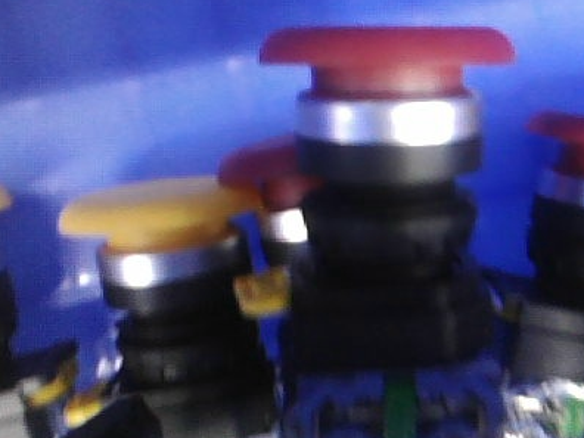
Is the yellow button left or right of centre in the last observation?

left

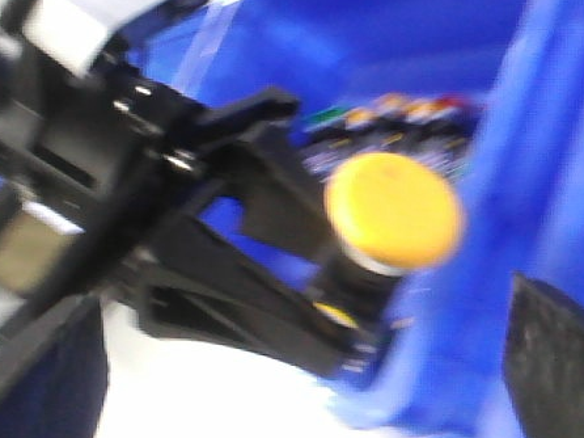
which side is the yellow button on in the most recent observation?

right

